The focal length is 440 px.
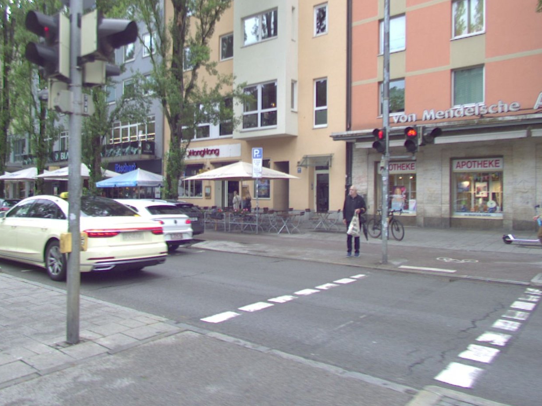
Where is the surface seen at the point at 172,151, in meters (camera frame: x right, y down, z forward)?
(-4.94, -2.52, 21.50)

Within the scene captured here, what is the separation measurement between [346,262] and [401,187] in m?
11.3

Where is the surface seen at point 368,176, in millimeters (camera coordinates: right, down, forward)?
(4562, -1255, 21563)

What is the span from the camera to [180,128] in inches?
853

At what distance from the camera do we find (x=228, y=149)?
2664cm

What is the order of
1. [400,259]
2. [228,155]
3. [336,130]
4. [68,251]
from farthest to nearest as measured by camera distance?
1. [228,155]
2. [336,130]
3. [400,259]
4. [68,251]

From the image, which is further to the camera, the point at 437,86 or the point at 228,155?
the point at 228,155

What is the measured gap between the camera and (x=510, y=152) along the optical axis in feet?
59.6

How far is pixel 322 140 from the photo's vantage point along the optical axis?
2291 cm

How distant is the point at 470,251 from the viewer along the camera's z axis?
41.8 feet

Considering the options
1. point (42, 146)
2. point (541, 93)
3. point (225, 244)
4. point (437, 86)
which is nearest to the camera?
point (225, 244)

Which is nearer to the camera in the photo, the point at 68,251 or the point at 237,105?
the point at 68,251

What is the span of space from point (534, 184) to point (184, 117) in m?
14.8

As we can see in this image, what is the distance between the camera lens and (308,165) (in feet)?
73.8

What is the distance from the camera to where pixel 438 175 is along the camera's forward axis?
774 inches

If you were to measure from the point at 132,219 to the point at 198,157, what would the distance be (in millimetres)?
21537

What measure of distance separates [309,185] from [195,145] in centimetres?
881

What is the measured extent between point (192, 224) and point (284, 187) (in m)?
15.4

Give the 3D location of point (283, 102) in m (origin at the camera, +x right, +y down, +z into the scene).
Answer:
(0.62, -5.07, 22.88)

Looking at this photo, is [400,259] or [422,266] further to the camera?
[400,259]

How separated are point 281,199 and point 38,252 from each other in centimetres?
1863

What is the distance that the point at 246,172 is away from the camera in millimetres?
18785

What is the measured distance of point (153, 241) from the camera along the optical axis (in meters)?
6.72
